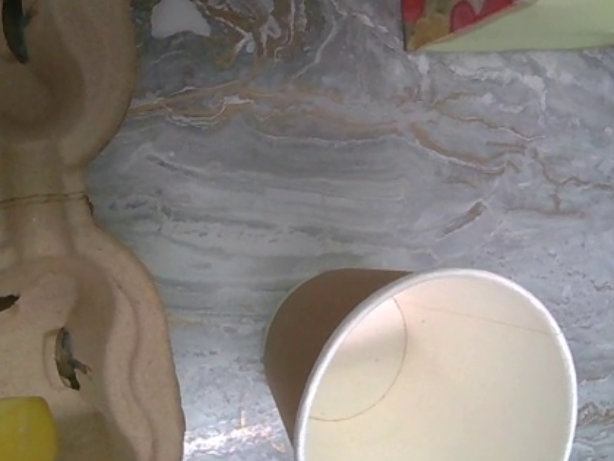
Estimate the real-world distance between the spot at pixel [233, 169] and the spot at pixel [148, 95]. Use m. Answer in JSON.
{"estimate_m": 0.041}

which one closer to camera, the spot at pixel [304, 229] or the spot at pixel [44, 92]? Answer in JSON.
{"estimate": "spot at pixel [44, 92]"}

How much distance separates the camera from the spot at pixel [148, 95]? Use m. Answer in JSON.
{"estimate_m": 0.214}

From where the camera stands, is the spot at pixel [258, 417] or the spot at pixel [328, 351] closer? Answer in JSON.
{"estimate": "spot at pixel [328, 351]"}

Work out how far the spot at pixel [233, 169] is from the camera's viewpoint. Use m. Answer in JSON.
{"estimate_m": 0.226}

Camera-to-spot at pixel [116, 142] range? Use m. Answer in JSON.
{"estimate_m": 0.212}

Estimate, in the real 3D scene, the distance from the spot at pixel [328, 351] to the spot at pixel [116, 142]. Use m. Answer in JSON.
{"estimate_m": 0.118}

Distance between the spot at pixel [44, 92] and the spot at pixel [304, 229] please
Use m. Answer in JSON.
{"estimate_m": 0.107}

